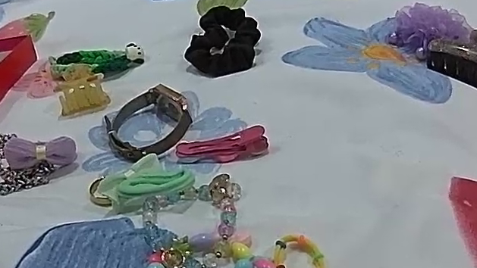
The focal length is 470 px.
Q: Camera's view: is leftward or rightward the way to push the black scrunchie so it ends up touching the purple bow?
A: Leftward
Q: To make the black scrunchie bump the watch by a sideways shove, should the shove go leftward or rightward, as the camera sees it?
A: Leftward
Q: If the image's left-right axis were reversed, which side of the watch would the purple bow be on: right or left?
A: Right
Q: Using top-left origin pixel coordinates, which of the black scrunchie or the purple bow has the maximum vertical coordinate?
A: The purple bow
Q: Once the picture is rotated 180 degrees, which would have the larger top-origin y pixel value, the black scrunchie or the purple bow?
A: The black scrunchie
